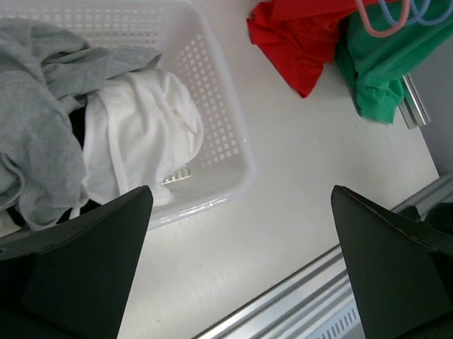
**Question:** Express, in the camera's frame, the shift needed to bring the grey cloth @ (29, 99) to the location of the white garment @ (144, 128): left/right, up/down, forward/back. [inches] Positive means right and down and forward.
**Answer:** (3.2, 0.8, 2.1)

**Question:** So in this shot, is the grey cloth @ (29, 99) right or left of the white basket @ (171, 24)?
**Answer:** left

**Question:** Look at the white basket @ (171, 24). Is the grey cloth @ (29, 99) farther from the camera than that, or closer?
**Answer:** closer

